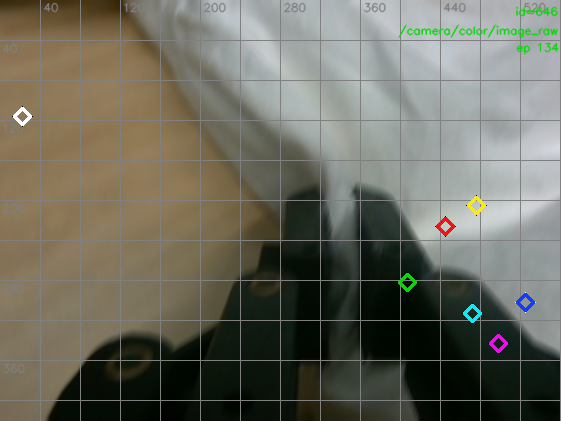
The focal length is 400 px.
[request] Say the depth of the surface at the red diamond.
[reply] 11.1 centimetres
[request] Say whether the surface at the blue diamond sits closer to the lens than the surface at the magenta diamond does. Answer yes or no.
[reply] no
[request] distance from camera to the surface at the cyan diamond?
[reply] 6.2 centimetres
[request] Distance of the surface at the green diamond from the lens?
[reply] 7.4 centimetres
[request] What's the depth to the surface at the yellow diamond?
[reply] 11.6 centimetres
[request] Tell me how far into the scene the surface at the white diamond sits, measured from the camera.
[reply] 13.1 centimetres
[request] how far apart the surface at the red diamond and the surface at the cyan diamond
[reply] 5.3 centimetres
